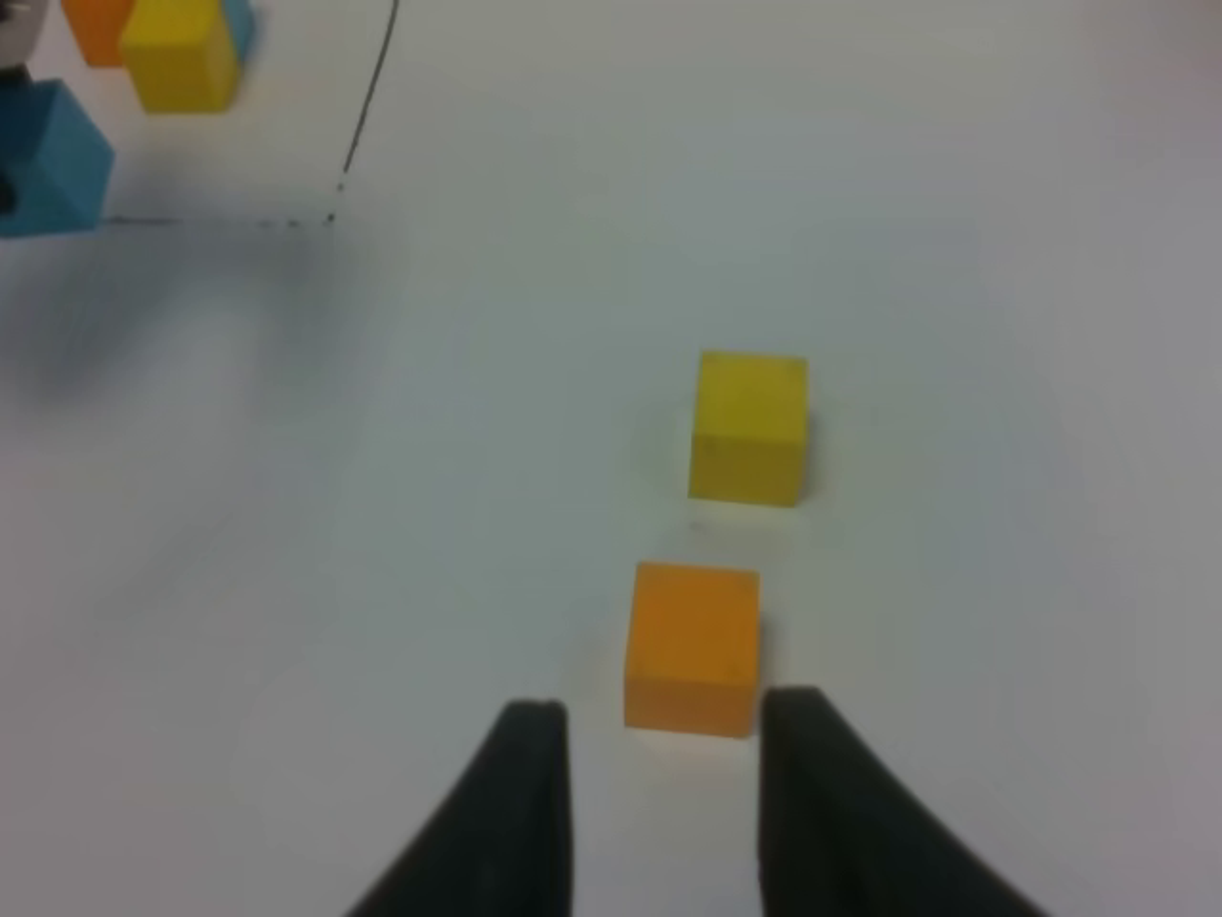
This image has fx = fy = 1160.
A grasp on the orange cube at (690, 646) requires a jaw opening of about 4.1 centimetres.
In reality, the yellow cube at (747, 425) is 4.0 centimetres wide.
Measured in 3D, the distance from the blue cube at (42, 157) to the orange cube at (690, 646) is 26.3 centimetres.
As the crow flies, the template at (176, 50) to the yellow cube at (747, 425) is 35.3 centimetres.
Seen from the camera, the yellow cube at (747, 425) lies at a depth of 41.4 centimetres.
